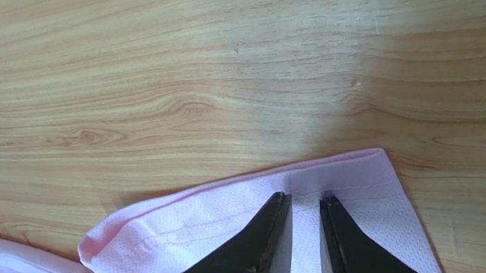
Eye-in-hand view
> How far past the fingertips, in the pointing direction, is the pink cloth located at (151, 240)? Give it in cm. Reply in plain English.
Looks like 1.6 cm.
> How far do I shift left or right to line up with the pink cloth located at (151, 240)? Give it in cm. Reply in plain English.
Probably 6.9 cm to the left.
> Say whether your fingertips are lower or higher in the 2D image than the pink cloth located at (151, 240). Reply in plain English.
In the 2D image, the fingertips appear higher than the pink cloth located at (151, 240).
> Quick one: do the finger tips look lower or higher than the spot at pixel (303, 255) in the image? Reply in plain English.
In the image, the finger tips appear higher than the spot at pixel (303, 255).
